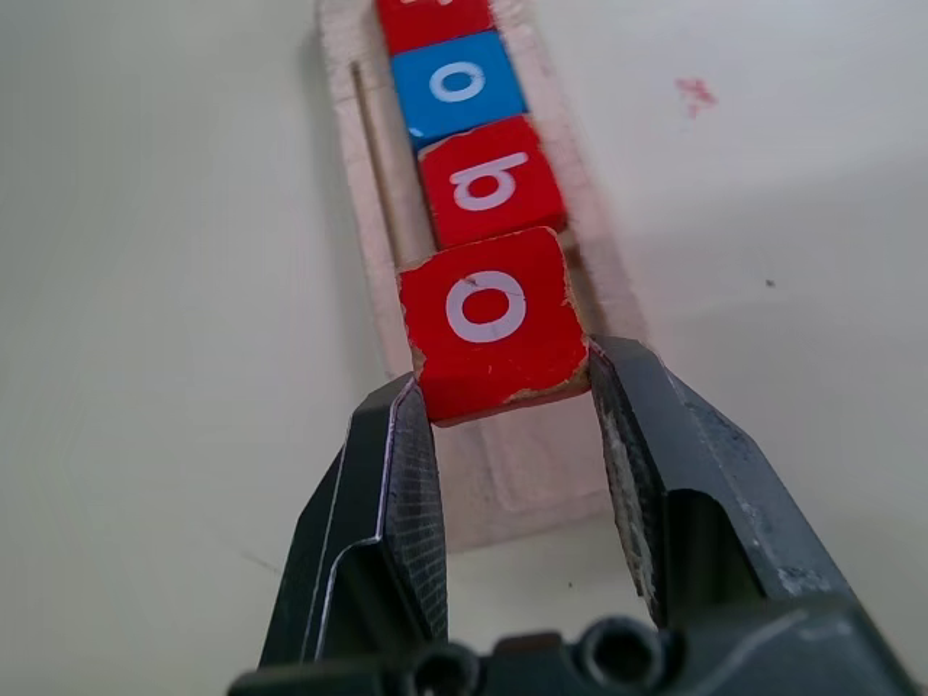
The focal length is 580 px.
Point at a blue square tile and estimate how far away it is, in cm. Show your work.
Pixel: (456, 86)
Opposite edges: (401, 104), (511, 67)
Span in pixels = √((511 - 401)² + (104 - 67)²) = 116 px
Real span ≈ 3.1 cm
Depth = focal length × real span / span in pixels = 580 × 3.1 / 116 = 15.5 cm
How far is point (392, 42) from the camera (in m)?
0.156
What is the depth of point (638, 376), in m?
0.080
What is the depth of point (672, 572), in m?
0.063
